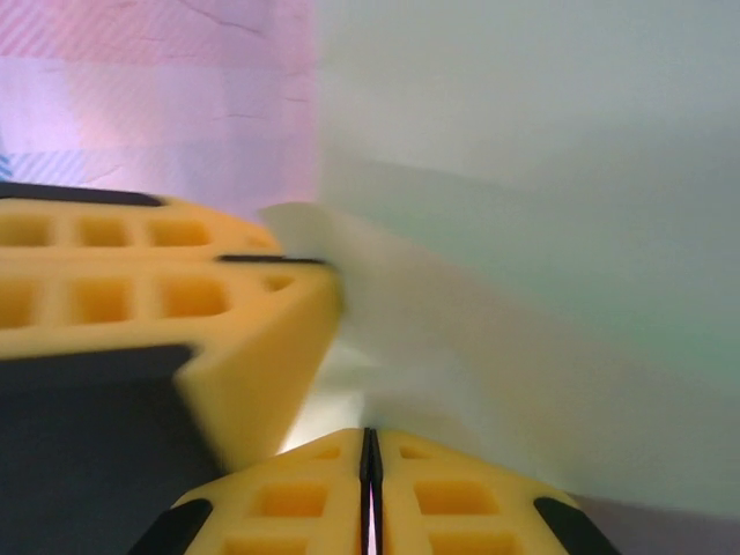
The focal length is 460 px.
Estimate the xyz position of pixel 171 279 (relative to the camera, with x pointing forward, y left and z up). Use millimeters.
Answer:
(70, 30, 0)

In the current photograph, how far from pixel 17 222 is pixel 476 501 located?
0.085 metres

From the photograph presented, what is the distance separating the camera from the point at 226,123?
11.2 cm

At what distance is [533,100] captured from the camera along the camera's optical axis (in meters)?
0.057

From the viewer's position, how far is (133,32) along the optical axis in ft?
0.455

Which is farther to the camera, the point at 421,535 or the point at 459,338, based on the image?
the point at 459,338

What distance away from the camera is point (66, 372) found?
49 millimetres

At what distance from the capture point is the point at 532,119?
0.058 m

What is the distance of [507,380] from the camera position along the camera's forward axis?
2.79 inches

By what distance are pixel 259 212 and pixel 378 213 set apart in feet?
0.135

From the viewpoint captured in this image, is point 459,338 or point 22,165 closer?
point 459,338

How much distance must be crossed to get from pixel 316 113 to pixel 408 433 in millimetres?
65

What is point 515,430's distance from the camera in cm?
7.2

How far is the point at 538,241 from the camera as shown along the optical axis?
0.201ft

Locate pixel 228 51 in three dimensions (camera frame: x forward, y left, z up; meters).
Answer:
(0.104, 0.031, 0.052)

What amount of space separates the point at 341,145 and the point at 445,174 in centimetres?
2.4

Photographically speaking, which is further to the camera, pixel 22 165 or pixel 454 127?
pixel 22 165
